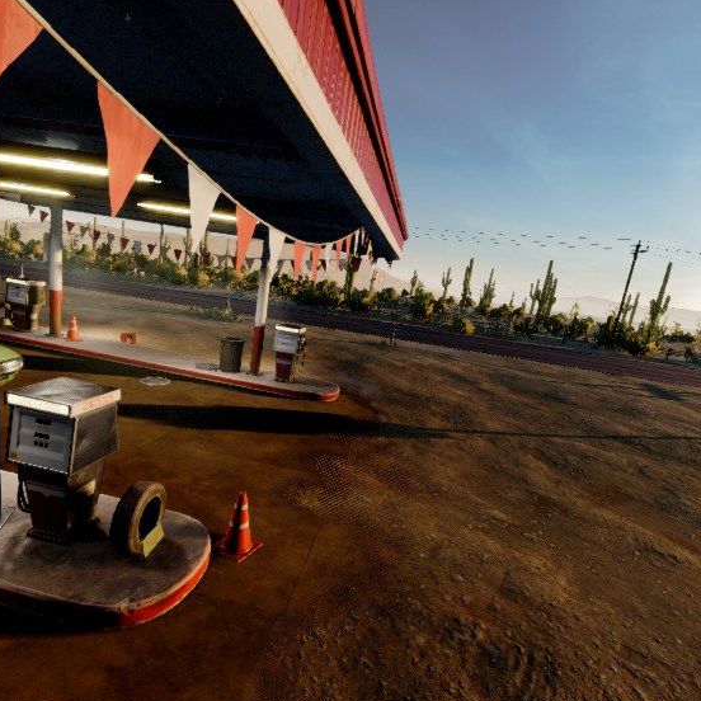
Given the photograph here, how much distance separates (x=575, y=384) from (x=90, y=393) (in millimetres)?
17040

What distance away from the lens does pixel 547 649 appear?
150 inches

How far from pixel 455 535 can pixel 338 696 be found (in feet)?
9.31

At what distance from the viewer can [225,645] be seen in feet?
11.3

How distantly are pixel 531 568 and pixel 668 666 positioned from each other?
1.48m

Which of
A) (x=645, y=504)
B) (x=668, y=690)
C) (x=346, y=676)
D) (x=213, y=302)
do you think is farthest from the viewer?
(x=213, y=302)

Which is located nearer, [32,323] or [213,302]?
[32,323]

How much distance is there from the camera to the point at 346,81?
2.82 meters

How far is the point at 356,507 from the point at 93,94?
18.0 ft

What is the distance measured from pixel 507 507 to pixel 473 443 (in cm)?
254

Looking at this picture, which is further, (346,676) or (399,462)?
(399,462)

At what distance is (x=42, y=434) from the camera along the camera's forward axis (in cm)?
387

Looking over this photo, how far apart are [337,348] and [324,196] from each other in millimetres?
11415

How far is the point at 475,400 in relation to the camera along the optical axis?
12.5m

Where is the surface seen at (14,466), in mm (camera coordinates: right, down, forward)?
(-4630, 1617, 5655)

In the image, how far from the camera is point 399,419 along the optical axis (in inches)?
397

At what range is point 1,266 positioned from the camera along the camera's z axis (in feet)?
103

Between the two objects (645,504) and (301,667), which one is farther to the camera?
(645,504)

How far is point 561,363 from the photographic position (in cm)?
2044

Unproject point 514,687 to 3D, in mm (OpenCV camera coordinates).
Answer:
(1427, 2926, 3405)

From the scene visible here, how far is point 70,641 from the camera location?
3.30 m

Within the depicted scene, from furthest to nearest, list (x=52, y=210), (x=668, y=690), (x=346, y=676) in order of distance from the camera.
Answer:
1. (x=52, y=210)
2. (x=668, y=690)
3. (x=346, y=676)

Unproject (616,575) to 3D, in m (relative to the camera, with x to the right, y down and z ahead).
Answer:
(3.47, 2.94, 5.13)
